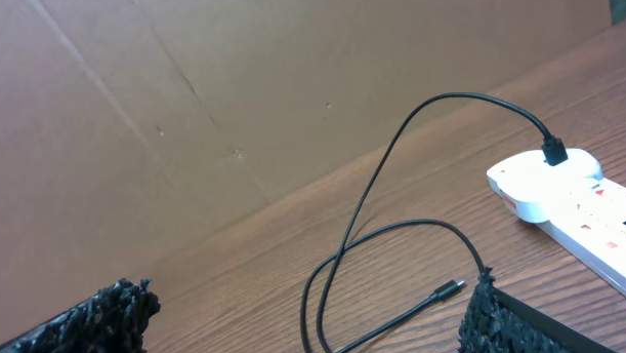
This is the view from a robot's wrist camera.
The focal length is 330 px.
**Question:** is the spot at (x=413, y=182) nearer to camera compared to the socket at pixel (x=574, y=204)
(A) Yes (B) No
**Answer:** (B) No

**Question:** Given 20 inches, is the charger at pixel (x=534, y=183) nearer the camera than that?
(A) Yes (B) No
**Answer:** (A) Yes

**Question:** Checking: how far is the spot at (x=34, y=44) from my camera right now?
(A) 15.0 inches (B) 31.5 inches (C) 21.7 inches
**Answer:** (C) 21.7 inches

